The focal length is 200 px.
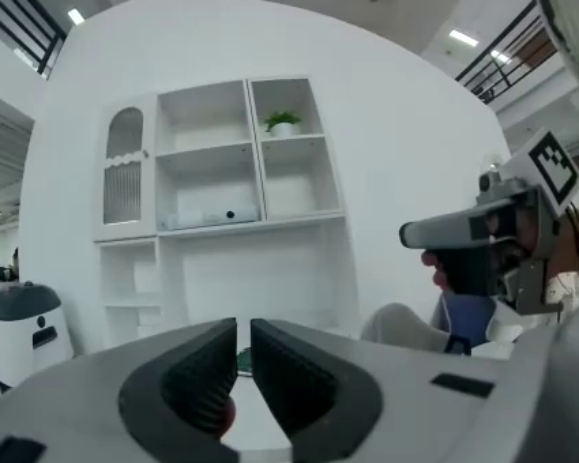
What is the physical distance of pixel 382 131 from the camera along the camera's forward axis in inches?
43.78

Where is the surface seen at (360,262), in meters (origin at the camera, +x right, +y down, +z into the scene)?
(0.349, 0.151, 1.023)

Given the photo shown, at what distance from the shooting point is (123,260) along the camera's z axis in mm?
757

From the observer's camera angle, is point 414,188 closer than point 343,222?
No

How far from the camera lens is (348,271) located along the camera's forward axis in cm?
81.5

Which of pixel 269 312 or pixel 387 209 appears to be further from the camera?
pixel 387 209

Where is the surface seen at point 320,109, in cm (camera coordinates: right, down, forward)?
(14.9, -50.4, 79.1)

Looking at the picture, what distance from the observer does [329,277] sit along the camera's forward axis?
998mm

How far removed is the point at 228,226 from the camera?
2.277 feet

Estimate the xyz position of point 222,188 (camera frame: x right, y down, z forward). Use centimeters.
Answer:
(-31.4, -20.5, 92.7)

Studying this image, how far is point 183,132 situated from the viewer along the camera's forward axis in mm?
917

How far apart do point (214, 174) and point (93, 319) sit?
3.446 feet

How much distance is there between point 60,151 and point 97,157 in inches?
28.16

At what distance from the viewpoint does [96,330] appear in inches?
29.84

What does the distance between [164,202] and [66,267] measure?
0.828 m

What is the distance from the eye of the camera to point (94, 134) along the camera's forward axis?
820 mm

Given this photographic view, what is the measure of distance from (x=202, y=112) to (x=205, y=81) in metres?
0.322

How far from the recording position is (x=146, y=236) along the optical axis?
2.076 feet

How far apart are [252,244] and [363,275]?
0.561 meters

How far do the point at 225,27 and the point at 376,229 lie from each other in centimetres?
166.8
